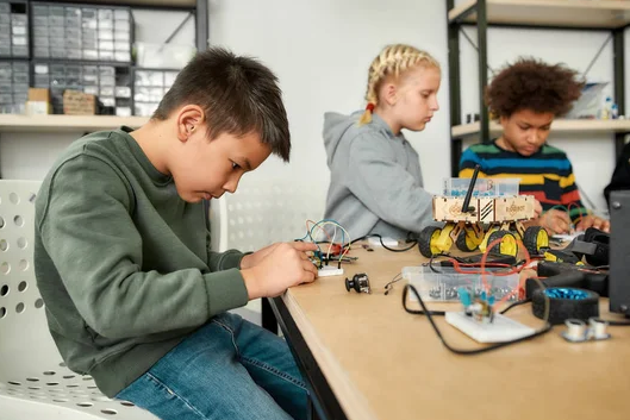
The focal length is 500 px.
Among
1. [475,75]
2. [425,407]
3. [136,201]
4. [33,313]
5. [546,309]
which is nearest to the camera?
[425,407]

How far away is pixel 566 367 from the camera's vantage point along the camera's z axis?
0.40 meters

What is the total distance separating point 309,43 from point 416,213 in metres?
1.14

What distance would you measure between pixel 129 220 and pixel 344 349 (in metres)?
0.43

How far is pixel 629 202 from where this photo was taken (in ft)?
1.60

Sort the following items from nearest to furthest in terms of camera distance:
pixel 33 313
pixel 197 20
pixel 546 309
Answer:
pixel 546 309 < pixel 33 313 < pixel 197 20

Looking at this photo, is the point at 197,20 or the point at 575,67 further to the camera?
the point at 575,67

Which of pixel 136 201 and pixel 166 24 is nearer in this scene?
pixel 136 201

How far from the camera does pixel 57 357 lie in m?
1.01

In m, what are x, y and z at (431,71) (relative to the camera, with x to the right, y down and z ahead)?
(0.38, -0.45, 1.60)

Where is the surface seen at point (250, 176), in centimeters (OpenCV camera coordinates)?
(-26, -14, 206)

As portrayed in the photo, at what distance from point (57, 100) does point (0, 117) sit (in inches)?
7.1

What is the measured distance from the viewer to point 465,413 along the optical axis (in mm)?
323

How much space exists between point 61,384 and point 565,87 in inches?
72.6

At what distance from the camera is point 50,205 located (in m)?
0.71

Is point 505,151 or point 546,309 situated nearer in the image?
point 546,309

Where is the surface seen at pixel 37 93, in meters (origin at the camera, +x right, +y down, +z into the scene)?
(-0.91, -0.38, 1.65)

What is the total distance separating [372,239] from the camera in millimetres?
1290

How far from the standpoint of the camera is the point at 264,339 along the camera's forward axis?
1.04 metres

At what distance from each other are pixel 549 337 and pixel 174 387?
0.56 metres

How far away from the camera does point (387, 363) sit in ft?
1.35

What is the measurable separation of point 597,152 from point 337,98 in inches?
51.8

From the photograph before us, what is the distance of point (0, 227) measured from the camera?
3.26 feet
